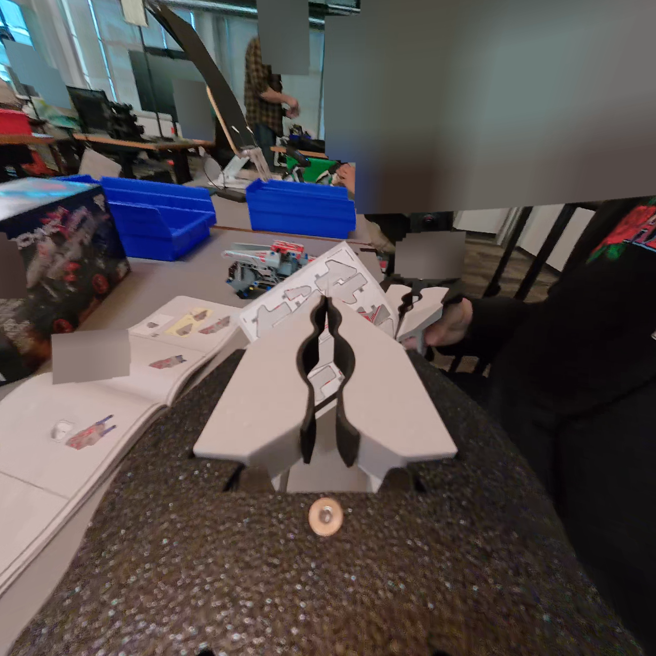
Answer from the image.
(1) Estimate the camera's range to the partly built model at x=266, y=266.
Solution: 428 mm
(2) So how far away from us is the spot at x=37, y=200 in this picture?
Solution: 316 mm
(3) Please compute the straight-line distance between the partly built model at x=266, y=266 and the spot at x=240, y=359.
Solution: 358 mm
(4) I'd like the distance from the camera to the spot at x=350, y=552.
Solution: 46 mm
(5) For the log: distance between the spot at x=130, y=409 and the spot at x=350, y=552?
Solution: 281 mm
